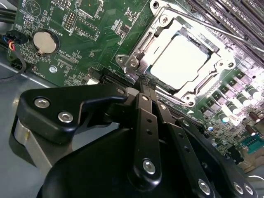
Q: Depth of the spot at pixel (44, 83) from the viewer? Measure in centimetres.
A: 17.0 cm
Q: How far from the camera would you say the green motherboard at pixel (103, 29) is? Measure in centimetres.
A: 14.5 cm
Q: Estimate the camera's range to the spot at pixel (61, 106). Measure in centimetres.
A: 7.6 cm
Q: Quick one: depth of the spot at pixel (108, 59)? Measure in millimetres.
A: 160 mm
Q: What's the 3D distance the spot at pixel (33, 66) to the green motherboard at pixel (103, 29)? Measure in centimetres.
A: 8.2 cm
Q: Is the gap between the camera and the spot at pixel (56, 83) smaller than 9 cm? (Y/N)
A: N
